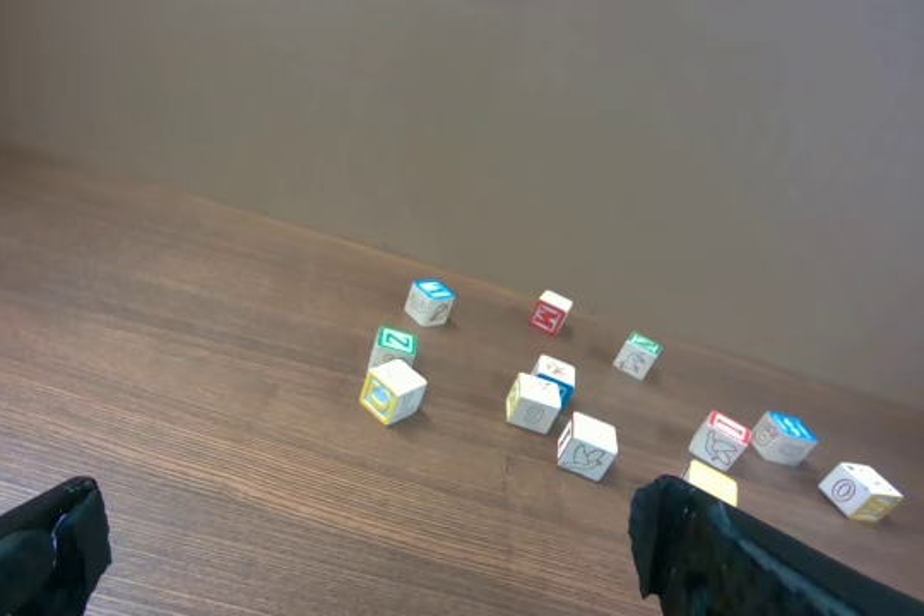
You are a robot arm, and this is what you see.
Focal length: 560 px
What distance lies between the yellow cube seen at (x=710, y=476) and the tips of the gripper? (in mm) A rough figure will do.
Around 365 millimetres, I'd say.

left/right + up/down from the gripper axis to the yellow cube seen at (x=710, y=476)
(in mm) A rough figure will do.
Shift 223 millimetres to the right and 193 millimetres down.

